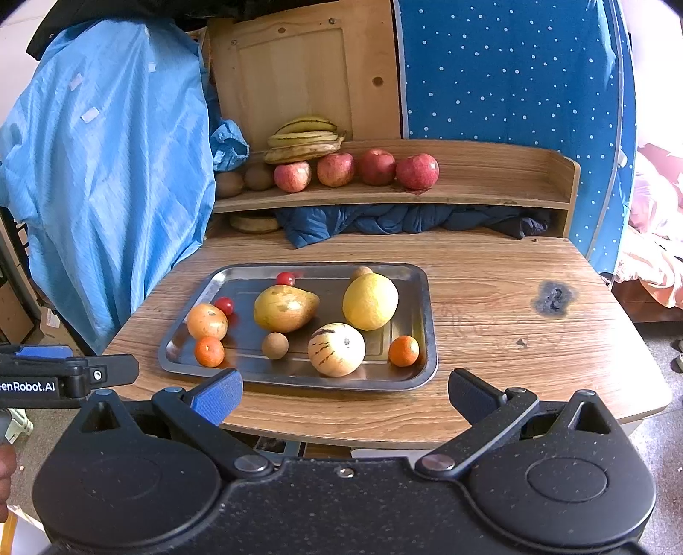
Which of the two, the cream melon at (337,349) or the yellow lemon at (369,300), is further from the camera?
=> the yellow lemon
So which is further, the white-dotted blue board at (511,76) or the light blue sheet at (106,171)?
=> the white-dotted blue board
Not the length, the width: how wide is the cream melon at (337,349)? A rough figure will do.
=> 2 inches
Which object, the brown wood-grain table at (511,299) or the small brown fruit at (274,345), has more distance to the camera?
=> the brown wood-grain table
If you stretched a string from the white-dotted blue board at (511,76) straight to the light blue sheet at (106,171), how long would it be? A rough figure will do.
=> 27 inches
Roughly how far is the brown wood-grain table at (511,299) from the yellow lemon at (369,300) in the actual scene? A rough figure will do.
=> 7 inches
